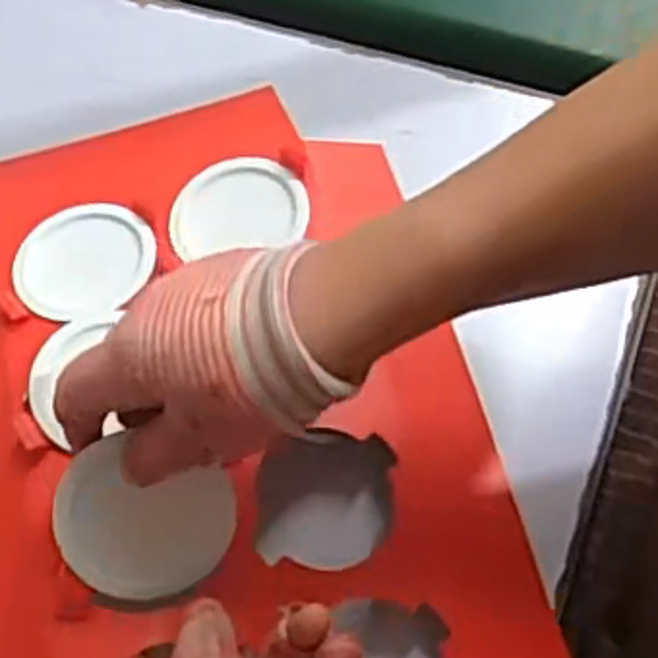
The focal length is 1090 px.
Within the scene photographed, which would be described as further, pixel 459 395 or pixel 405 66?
pixel 405 66

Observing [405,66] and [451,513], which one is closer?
[451,513]

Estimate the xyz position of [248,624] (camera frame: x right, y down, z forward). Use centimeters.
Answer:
(-3.3, 12.0, 45.5)

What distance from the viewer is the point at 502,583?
1.616 ft

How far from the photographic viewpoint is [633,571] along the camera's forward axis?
1.699 feet

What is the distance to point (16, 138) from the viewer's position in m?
0.625

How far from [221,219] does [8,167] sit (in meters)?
0.133

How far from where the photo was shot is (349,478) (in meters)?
0.536

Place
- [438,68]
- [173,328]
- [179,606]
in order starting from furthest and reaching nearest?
[438,68]
[179,606]
[173,328]

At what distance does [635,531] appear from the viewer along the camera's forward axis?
525 millimetres

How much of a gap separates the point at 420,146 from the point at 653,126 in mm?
250

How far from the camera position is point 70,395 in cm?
42.6

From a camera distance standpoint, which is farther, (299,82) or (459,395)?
(299,82)

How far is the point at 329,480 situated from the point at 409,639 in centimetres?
8.1

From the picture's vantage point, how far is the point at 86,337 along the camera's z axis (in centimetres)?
51.4

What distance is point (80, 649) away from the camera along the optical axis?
1.474 feet

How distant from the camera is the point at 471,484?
51.7cm

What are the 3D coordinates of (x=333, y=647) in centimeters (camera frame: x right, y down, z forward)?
(0.2, 11.9, 41.9)

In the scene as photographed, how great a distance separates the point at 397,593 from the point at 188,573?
9.0 centimetres

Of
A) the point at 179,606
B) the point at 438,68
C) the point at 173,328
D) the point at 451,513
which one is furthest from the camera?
the point at 438,68

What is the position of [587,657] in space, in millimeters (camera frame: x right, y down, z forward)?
(121, 152, 524)

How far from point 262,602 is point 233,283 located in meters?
0.142

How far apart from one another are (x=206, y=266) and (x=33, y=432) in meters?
0.129
